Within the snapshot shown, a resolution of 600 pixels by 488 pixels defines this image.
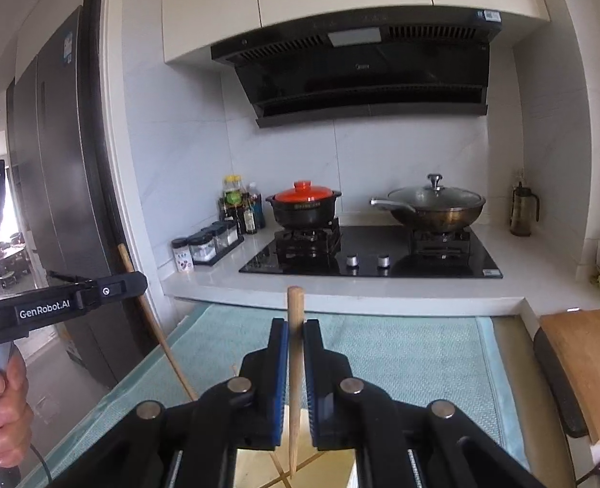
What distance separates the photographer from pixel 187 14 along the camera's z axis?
73.1 centimetres

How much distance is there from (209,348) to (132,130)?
0.66m

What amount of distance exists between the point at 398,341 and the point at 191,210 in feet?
2.72

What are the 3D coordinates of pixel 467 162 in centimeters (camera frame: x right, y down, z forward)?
(65.8, -32.1, 99.6)

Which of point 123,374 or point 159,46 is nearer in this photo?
point 159,46

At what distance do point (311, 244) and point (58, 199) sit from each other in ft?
3.36

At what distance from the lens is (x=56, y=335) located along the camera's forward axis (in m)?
1.60

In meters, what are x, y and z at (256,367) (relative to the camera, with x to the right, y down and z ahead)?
(-0.014, 0.039, 0.087)

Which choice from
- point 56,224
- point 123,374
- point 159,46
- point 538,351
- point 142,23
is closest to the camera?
point 538,351

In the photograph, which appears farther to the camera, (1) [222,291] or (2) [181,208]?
(2) [181,208]

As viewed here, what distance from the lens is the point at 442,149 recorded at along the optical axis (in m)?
1.01

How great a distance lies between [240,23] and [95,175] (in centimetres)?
64.8

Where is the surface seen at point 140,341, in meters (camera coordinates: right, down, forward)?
(-0.602, 0.366, 0.956)

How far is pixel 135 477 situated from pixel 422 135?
3.944 ft

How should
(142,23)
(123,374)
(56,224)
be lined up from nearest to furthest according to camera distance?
(142,23) → (56,224) → (123,374)

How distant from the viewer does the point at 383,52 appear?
78.6 centimetres

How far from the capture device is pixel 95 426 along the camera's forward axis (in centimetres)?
39.0

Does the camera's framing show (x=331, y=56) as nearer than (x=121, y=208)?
No

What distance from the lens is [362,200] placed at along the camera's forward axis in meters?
1.19

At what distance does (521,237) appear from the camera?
858 millimetres

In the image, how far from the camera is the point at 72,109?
0.70 m

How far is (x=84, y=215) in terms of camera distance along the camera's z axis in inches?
32.91

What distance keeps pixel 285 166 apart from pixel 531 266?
101.1 centimetres
